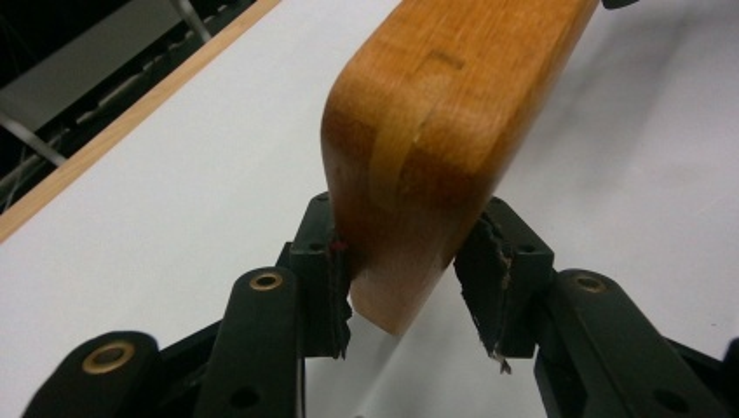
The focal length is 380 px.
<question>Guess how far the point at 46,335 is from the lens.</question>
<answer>0.208 m.</answer>
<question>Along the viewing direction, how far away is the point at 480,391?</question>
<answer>0.133 m.</answer>
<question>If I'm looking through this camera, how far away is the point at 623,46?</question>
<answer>0.215 m.</answer>
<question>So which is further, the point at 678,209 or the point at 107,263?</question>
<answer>The point at 107,263.</answer>
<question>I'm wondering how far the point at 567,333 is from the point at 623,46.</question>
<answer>0.225 m.</answer>
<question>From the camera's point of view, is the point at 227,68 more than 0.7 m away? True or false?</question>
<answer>False.</answer>
